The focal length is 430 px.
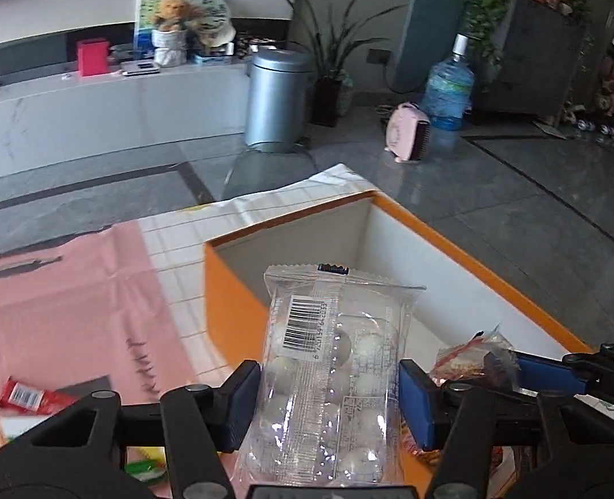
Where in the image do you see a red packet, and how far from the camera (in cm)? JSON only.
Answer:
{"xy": [31, 398], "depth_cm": 30.1}

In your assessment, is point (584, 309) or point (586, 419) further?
point (584, 309)

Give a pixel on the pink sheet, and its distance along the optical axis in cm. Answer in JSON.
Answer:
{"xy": [45, 298], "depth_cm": 40.6}

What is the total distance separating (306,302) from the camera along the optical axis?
148 mm

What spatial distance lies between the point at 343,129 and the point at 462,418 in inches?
81.78

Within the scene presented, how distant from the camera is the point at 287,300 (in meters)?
0.149

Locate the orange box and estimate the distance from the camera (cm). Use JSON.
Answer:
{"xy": [442, 245], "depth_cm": 41.7}

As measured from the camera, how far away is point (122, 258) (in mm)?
480

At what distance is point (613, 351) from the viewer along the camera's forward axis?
0.172 meters

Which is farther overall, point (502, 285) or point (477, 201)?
point (477, 201)

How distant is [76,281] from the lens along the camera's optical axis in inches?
17.20

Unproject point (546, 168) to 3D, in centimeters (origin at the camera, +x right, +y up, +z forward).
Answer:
(143.1, 50.6, 223.8)

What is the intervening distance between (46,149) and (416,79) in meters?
2.113

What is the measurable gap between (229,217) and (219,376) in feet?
0.847

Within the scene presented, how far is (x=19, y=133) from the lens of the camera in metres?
1.290

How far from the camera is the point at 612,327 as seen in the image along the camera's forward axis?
116.1cm

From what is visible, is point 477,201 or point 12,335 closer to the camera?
point 12,335

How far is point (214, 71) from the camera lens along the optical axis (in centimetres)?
159.9

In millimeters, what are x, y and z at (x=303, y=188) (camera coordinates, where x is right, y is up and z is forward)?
(-5, 97, 675)

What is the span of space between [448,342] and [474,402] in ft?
1.259
